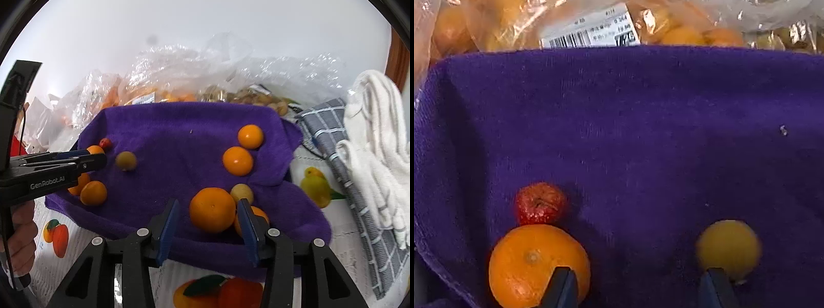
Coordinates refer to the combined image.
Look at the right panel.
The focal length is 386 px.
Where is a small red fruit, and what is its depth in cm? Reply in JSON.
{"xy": [540, 203], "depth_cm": 15.9}
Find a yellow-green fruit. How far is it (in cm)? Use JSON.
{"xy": [728, 248], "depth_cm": 15.5}
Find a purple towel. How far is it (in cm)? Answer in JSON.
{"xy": [677, 134], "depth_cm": 21.1}
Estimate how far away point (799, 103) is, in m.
0.23
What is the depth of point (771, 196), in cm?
19.6
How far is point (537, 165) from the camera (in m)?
0.19
